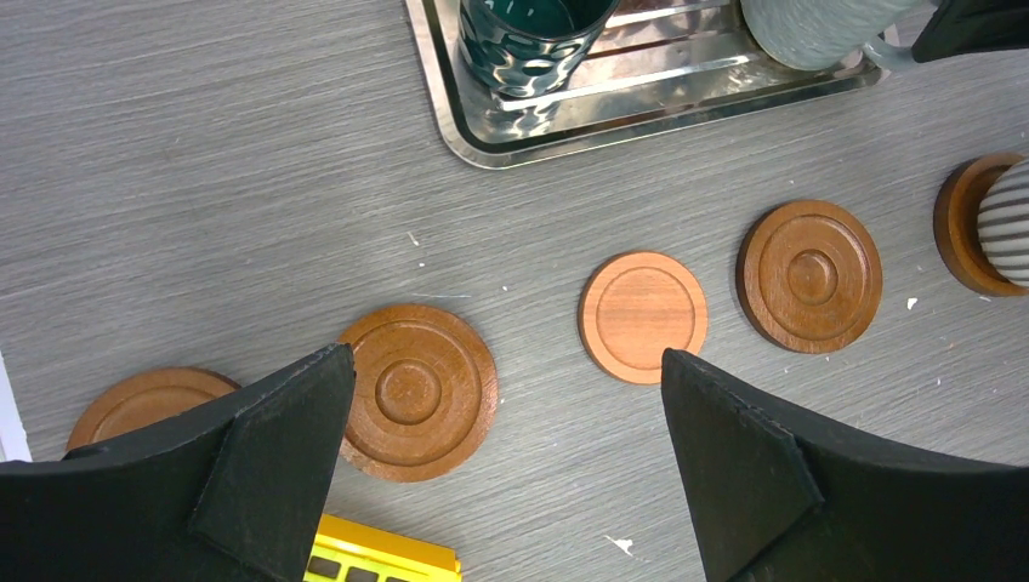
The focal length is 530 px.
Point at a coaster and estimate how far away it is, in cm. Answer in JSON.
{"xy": [422, 409], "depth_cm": 32.7}
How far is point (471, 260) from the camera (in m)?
0.342
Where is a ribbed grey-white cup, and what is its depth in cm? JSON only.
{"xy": [1005, 203], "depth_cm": 35.6}
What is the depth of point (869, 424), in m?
0.381
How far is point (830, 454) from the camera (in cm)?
7.2
